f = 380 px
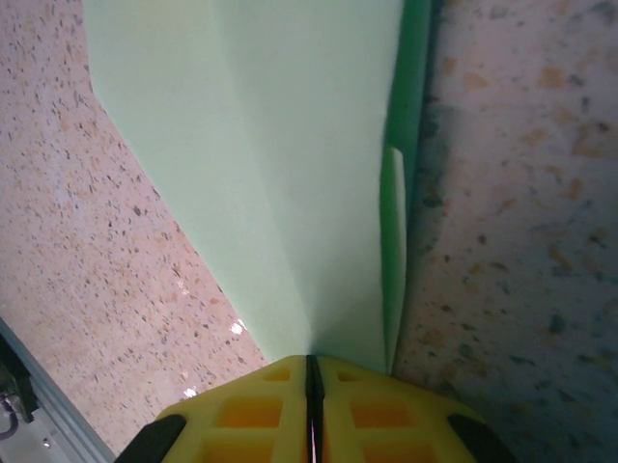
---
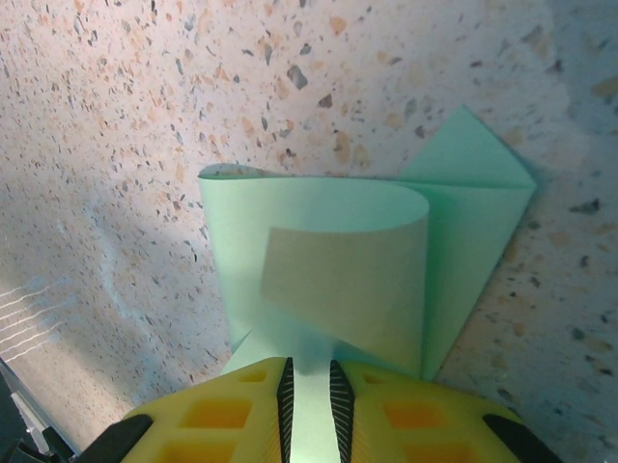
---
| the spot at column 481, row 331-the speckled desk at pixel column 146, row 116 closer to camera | spot at column 481, row 331 |
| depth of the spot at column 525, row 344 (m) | 0.06 |
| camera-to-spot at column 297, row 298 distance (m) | 0.09 |
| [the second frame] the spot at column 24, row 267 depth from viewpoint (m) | 0.26 |
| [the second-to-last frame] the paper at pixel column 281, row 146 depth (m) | 0.08 |
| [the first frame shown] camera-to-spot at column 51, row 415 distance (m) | 0.32 |
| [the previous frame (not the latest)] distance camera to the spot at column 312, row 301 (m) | 0.08 |
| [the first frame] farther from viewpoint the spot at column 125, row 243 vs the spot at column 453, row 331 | spot at column 125, row 243 |
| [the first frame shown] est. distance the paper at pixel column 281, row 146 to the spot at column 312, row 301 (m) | 0.03 |
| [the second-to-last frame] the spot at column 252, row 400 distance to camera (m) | 0.07 |
